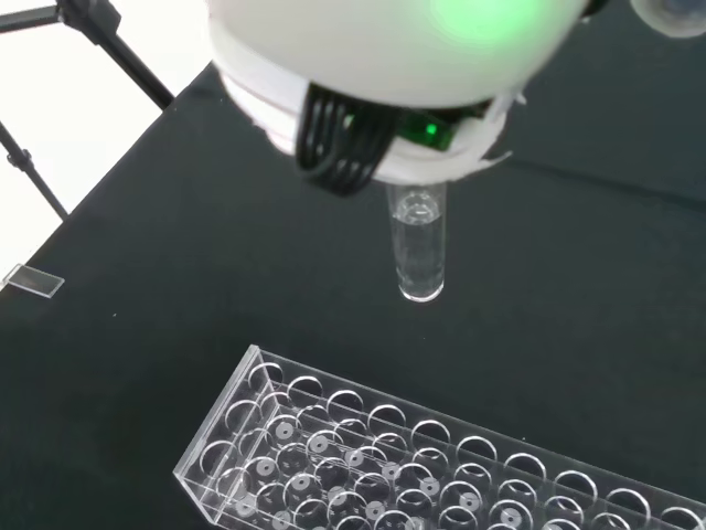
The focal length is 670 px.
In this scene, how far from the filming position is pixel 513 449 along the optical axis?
1.305 feet

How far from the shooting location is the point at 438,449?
402mm

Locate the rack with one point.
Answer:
(441, 465)

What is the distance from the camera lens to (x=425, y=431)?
40.7 centimetres

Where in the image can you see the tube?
[419, 246]
